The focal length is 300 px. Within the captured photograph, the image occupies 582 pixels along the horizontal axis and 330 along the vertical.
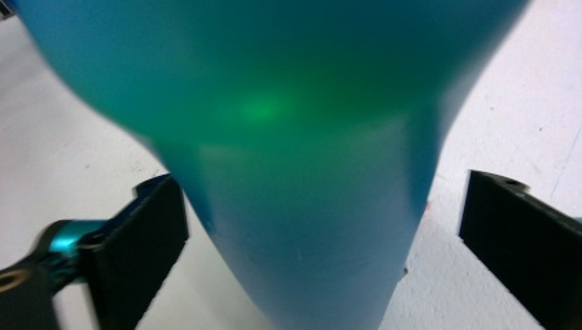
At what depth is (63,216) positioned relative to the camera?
0.208 metres

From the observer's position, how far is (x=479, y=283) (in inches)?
5.80

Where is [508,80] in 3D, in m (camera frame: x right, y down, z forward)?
(0.170, -0.066, 0.231)

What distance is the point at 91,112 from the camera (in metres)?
0.280

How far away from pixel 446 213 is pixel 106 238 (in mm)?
170

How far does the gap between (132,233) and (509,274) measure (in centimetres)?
9.4

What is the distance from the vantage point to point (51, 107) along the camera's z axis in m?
0.293

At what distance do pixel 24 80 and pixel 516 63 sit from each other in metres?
0.495

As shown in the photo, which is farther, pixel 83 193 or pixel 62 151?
pixel 62 151

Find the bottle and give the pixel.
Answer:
[295,171]

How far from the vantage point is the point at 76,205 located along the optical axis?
0.698 feet

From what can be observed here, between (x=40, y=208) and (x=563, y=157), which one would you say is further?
(x=40, y=208)

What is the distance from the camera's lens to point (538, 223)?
2.70 inches

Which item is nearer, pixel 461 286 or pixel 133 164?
pixel 461 286

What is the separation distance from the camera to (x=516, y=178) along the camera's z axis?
0.588 ft

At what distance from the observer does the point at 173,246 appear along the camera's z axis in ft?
0.288

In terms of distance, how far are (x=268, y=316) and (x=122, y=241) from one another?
0.104 m

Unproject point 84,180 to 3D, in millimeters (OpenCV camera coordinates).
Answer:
(-158, 12, 227)
